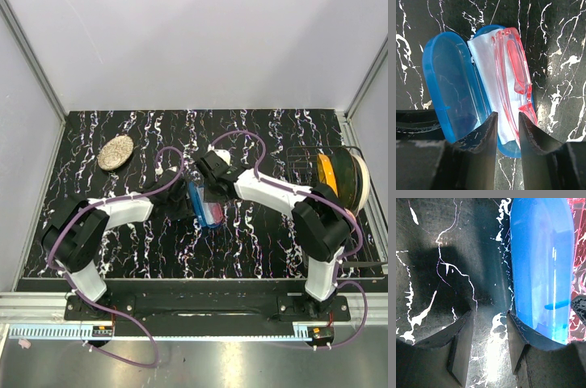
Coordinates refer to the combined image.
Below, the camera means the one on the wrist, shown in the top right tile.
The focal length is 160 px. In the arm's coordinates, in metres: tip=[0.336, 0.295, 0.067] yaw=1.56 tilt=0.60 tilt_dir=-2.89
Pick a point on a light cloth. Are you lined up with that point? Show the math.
Light cloth: at (485, 71)
Going straight down, the gripper lands at: (512, 106)
Offset right in the picture ≈ -0.029 m
Offset up in the picture ≈ 0.040 m
Picture right, in the arm's axes = (cos(yaw), sin(yaw)) = (cos(1.56), sin(1.56)) = (0.011, 1.000)
Picture up, in the arm's axes = (-sin(yaw), cos(yaw)) = (-1.000, 0.011)
Move = offset right · picture right + offset up · picture up = -0.029 · (0.011, 1.000) + 0.040 · (-1.000, 0.011) = (-0.040, -0.029) m
New position = tip + move = (0.336, 0.295) + (-0.040, -0.029) = (0.296, 0.266) m
Distance to move = √((-0.040)² + (-0.029)²) = 0.049 m
Lined up (within 0.02 m)? 0.049 ≥ 0.02, so no
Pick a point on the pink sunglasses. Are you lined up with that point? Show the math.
Pink sunglasses: at (514, 67)
Going straight down, the gripper lands at: (512, 106)
Offset right in the picture ≈ 0.003 m
Offset up in the picture ≈ 0.044 m
Picture right, in the arm's axes = (cos(yaw), sin(yaw)) = (cos(1.56), sin(1.56)) = (0.011, 1.000)
Picture up, in the arm's axes = (-sin(yaw), cos(yaw)) = (-1.000, 0.011)
Move = offset right · picture right + offset up · picture up = 0.003 · (0.011, 1.000) + 0.044 · (-1.000, 0.011) = (-0.044, 0.003) m
New position = tip + move = (0.336, 0.295) + (-0.044, 0.003) = (0.292, 0.298) m
Distance to move = √((-0.044)² + 0.003²) = 0.044 m
Lined up (within 0.02 m)? 0.044 ≥ 0.02, so no
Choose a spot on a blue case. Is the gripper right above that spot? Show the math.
Blue case: at (512, 148)
Going straight down, the gripper lands at: (512, 106)
Offset right in the picture ≈ -0.002 m
Offset up in the picture ≈ -0.065 m
Picture right, in the arm's axes = (cos(yaw), sin(yaw)) = (cos(1.56), sin(1.56)) = (0.011, 1.000)
Picture up, in the arm's axes = (-sin(yaw), cos(yaw)) = (-1.000, 0.011)
Move = offset right · picture right + offset up · picture up = -0.002 · (0.011, 1.000) + (-0.065) · (-1.000, 0.011) = (0.065, -0.003) m
New position = tip + move = (0.336, 0.295) + (0.065, -0.003) = (0.401, 0.292) m
Distance to move = √(0.065² + (-0.003)²) = 0.065 m
Lined up (within 0.02 m)? 0.065 ≥ 0.02, so no
